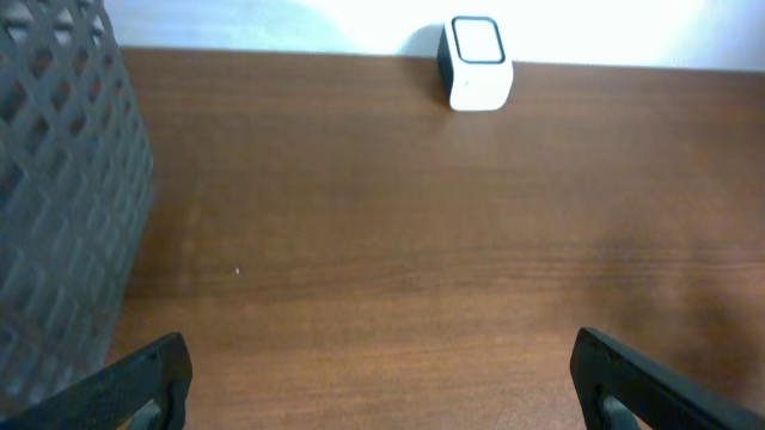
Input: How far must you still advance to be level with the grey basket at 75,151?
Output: 17.4 centimetres
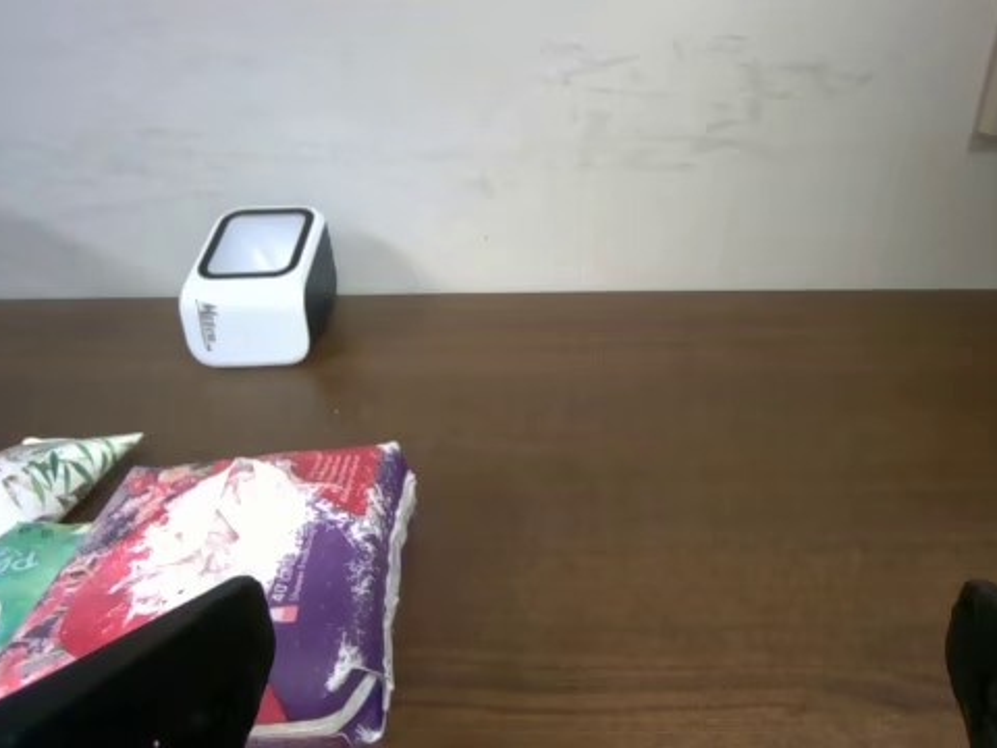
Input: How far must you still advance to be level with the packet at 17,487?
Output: 18.7 centimetres
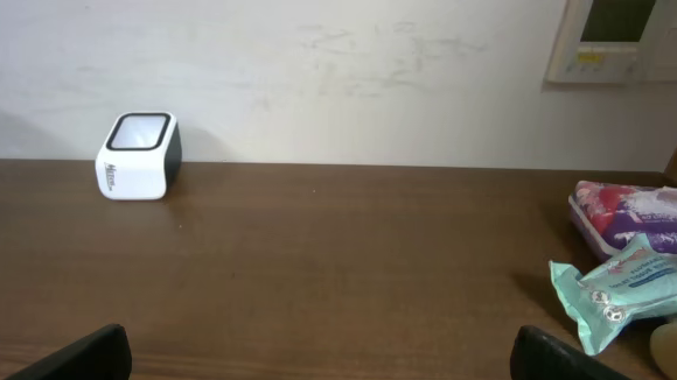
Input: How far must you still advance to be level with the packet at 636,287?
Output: 18.0 centimetres
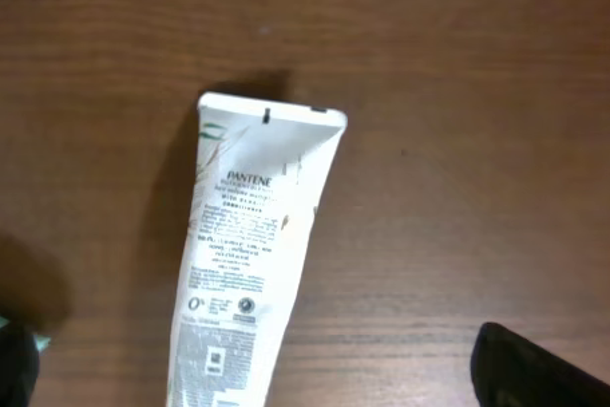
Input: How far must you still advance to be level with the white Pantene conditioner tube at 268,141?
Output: 11.4 centimetres
